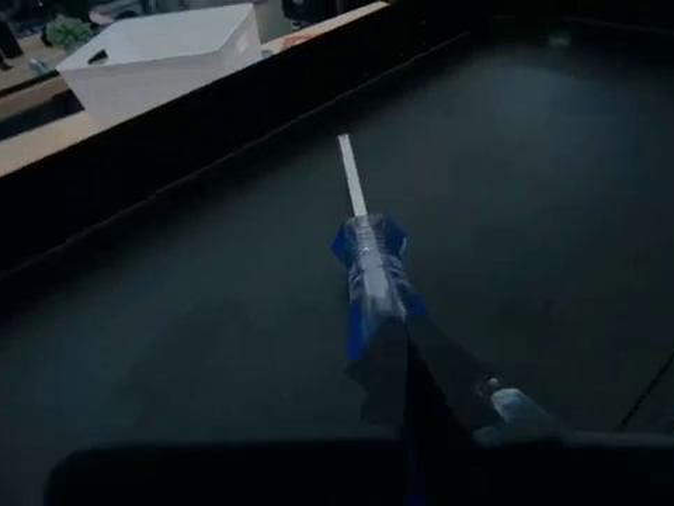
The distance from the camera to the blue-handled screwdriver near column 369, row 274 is 133 mm.
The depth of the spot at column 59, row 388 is 154 mm.
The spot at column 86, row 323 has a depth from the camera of 173 mm.
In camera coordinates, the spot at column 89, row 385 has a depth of 152 mm.
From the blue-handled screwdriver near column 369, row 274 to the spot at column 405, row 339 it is 46 mm.
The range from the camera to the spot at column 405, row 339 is 88 mm.
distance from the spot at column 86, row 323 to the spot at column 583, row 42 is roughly 302 mm
